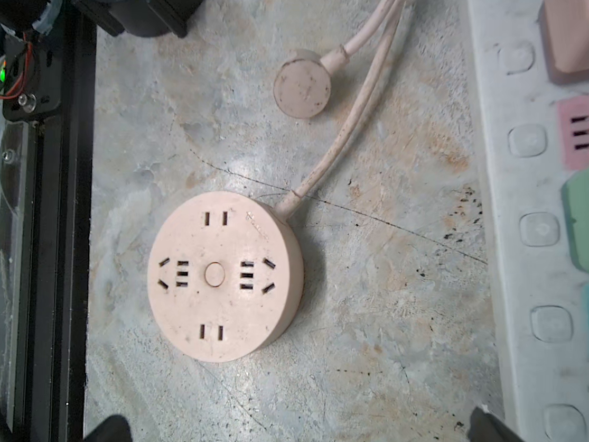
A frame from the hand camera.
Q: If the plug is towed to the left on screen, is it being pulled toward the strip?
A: No.
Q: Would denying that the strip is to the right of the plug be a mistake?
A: Yes.
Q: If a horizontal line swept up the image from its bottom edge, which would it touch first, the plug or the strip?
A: The strip.
